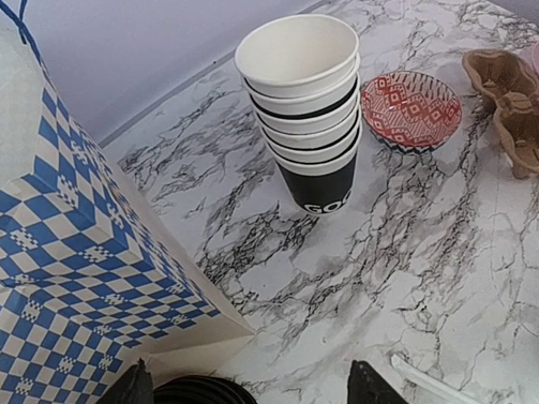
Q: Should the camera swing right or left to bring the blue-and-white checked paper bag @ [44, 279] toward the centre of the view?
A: left
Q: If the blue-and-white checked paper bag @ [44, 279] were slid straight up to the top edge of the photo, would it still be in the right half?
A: no
